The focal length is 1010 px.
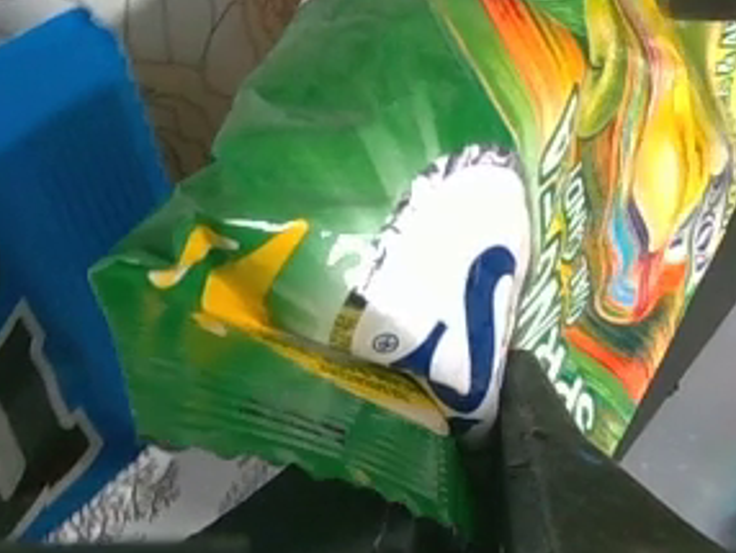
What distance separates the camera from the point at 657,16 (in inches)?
6.18

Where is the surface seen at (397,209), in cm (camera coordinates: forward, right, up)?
(9.6, 0.3, 0.6)

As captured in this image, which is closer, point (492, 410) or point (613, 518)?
point (613, 518)

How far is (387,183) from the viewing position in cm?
9.5

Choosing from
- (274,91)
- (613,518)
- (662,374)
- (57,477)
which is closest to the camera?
(613,518)

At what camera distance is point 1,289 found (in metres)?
0.111

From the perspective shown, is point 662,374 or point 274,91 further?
point 662,374

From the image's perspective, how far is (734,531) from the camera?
54.7cm

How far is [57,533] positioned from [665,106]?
0.111m

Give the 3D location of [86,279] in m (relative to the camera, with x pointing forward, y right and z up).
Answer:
(0.119, -0.032, 0.000)

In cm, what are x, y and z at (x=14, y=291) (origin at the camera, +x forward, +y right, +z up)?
(11.3, -3.8, -0.2)

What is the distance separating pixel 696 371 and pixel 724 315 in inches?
0.92

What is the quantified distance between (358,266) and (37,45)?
4.2 cm

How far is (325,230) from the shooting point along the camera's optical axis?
9.1 cm

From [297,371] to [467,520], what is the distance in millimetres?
28

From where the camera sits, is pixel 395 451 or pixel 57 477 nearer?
pixel 395 451

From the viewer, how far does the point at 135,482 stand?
0.162 meters

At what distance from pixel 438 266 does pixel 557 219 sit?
0.136ft

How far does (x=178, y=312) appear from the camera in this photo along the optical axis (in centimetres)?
9.1

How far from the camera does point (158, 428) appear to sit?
0.096 meters

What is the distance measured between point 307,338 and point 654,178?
9.3 cm

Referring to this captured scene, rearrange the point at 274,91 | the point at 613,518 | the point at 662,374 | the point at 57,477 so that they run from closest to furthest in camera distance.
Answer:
1. the point at 613,518
2. the point at 274,91
3. the point at 57,477
4. the point at 662,374

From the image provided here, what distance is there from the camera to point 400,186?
96mm
